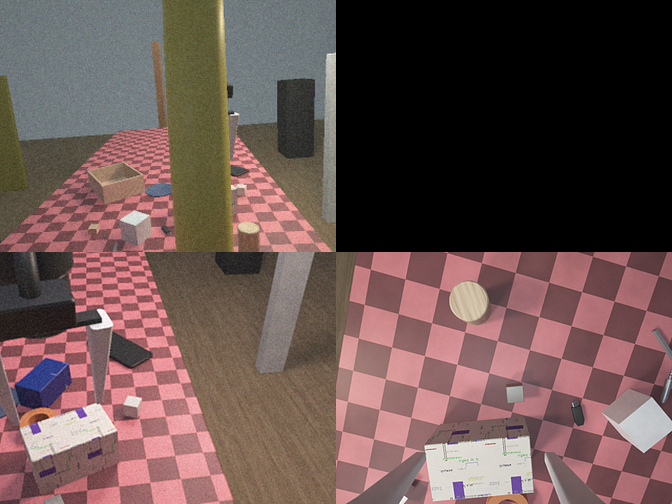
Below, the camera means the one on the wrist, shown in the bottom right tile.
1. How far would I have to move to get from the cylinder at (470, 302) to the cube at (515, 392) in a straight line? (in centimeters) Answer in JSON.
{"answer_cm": 11.9}
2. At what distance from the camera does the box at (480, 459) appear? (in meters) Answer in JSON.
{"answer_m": 0.251}
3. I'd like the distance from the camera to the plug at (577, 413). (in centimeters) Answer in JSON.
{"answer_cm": 30.6}
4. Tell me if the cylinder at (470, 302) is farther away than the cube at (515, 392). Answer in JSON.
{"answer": false}
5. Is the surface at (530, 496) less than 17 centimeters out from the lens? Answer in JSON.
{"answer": false}
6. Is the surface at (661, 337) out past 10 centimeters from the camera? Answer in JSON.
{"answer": true}
